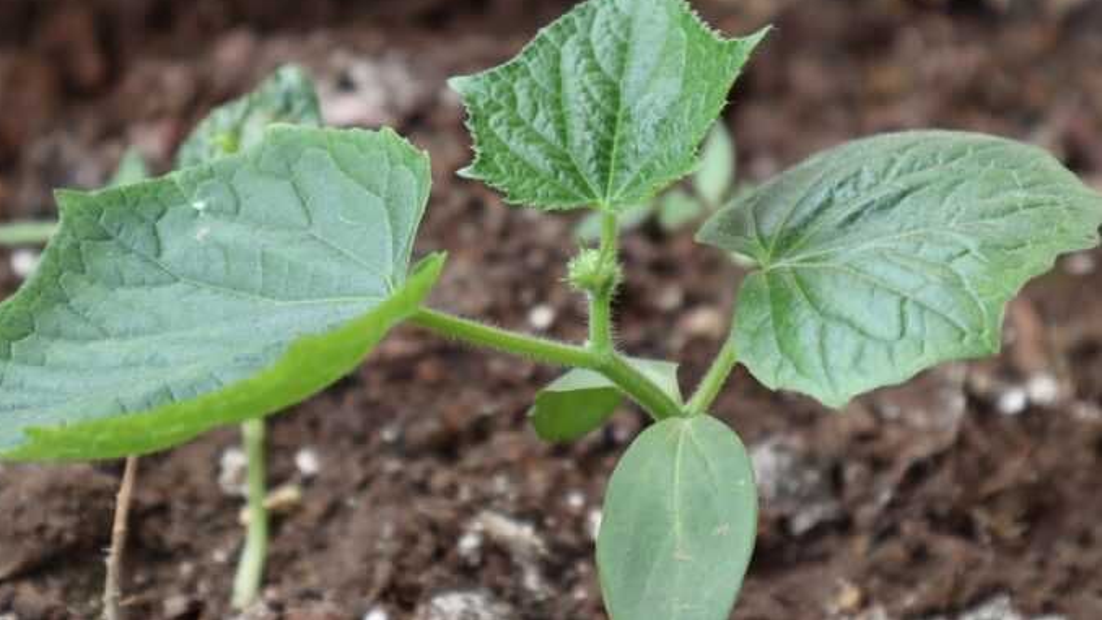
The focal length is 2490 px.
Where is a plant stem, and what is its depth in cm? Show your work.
Location: (552, 357)
Edge pixels: (419, 311), (679, 409)
Size in the image = √((679 - 419)² + (409 - 311)²) = 278 px
Actual size ≈ 3.6 cm
Distance from the camera = focal length · actual size / size in the image = 2490 · 3.6 / 278 = 32.2 cm
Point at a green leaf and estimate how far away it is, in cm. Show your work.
Location: (603, 98)
Edge pixels: (466, 176), (762, 33)
Size in the image = √((762 - 466)² + (176 - 33)²) = 329 px
Actual size ≈ 4.3 cm
Distance from the camera = focal length · actual size / size in the image = 2490 · 4.3 / 329 = 32.5 cm
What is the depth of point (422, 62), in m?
0.498
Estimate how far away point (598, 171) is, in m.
0.325
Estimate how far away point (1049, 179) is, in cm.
32.2
